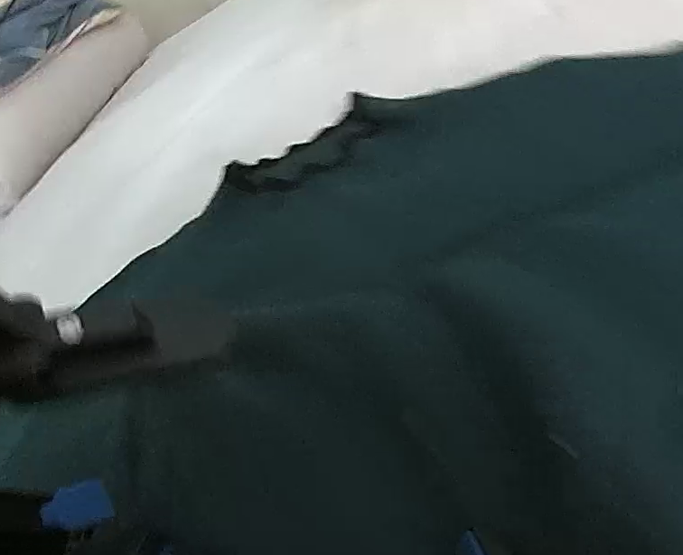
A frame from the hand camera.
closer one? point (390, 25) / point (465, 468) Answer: Point (465, 468)
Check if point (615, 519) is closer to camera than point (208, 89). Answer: Yes
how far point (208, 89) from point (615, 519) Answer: 538 mm
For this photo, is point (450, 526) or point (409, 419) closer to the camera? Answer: Point (450, 526)
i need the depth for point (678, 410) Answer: 119 mm
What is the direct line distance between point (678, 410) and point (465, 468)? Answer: 59 mm
